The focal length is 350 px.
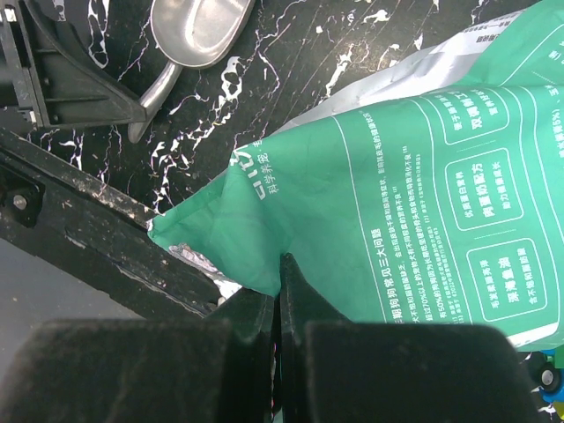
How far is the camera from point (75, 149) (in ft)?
1.378

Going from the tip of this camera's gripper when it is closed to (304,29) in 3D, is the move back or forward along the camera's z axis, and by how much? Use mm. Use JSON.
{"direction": "forward", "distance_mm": 175}

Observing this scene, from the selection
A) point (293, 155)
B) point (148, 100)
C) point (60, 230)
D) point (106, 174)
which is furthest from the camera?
point (60, 230)

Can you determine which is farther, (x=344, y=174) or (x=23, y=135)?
(x=23, y=135)

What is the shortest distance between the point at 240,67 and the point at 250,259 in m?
0.287

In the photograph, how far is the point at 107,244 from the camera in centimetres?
45.5

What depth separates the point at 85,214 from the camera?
17.70 inches

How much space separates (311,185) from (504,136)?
0.312 feet

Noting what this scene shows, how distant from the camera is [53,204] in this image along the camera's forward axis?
17.94 inches

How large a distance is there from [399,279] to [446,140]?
0.067m

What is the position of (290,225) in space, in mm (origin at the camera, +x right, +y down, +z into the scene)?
(3, 4, 149)

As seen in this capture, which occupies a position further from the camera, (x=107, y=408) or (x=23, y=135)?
(x=23, y=135)

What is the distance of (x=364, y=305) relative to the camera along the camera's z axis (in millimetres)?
158

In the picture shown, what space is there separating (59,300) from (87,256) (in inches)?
3.99

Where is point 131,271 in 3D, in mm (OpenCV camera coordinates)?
(-201, 76, 458)

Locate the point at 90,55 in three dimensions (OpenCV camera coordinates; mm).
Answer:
(-214, -178, 380)

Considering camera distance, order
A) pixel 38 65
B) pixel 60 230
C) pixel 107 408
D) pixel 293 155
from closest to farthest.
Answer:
pixel 107 408 < pixel 293 155 < pixel 38 65 < pixel 60 230

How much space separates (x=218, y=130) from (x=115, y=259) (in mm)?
232

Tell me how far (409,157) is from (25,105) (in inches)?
12.46

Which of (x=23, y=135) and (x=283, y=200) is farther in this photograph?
(x=23, y=135)

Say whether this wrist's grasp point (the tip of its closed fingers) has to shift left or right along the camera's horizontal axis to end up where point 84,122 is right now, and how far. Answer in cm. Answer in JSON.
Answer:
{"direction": "left", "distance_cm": 17.7}

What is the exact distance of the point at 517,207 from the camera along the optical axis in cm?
16.2

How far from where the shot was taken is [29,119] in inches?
11.83

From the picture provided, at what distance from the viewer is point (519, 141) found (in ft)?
0.531

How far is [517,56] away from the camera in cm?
17.3

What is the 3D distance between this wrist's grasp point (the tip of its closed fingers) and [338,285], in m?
0.031

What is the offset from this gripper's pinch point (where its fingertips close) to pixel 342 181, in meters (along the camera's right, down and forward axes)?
(0.028, -0.035, 0.006)
